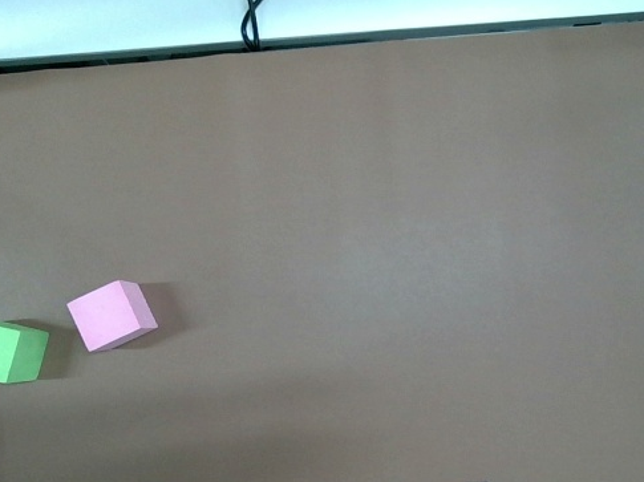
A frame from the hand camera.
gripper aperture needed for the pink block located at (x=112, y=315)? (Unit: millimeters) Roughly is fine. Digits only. 77
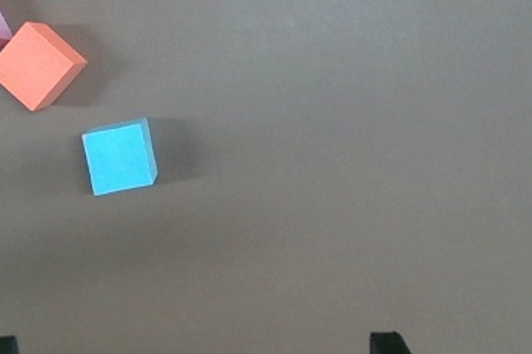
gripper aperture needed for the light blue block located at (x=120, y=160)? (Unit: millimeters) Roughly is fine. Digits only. 63
